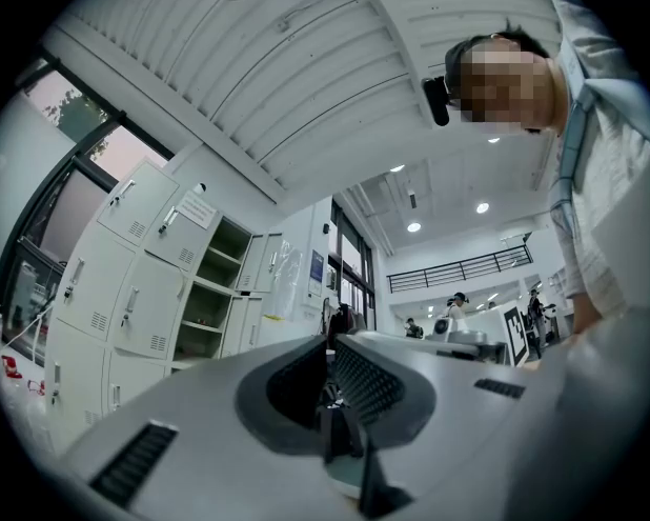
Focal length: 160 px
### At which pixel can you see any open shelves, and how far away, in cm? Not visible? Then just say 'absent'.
(214, 285), 78 centimetres

